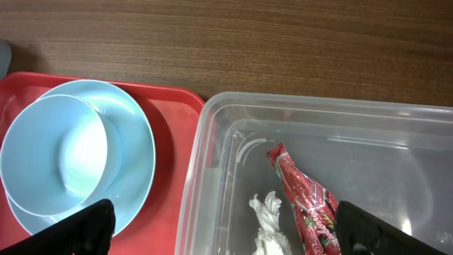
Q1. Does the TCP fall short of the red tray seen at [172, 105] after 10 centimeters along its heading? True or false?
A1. true

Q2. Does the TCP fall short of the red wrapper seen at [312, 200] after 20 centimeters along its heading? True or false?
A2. false

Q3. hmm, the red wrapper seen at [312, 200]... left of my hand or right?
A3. From the hand's current position, the red wrapper seen at [312, 200] is to the right.

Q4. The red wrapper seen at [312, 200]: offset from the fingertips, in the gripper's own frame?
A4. In the gripper frame, the offset from the fingertips to the red wrapper seen at [312, 200] is 82 millimeters to the right, 80 millimeters down and 94 millimeters forward.

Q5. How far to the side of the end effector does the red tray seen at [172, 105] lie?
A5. The lateral offset of the red tray seen at [172, 105] from the gripper fingertips is 61 millimeters to the left.

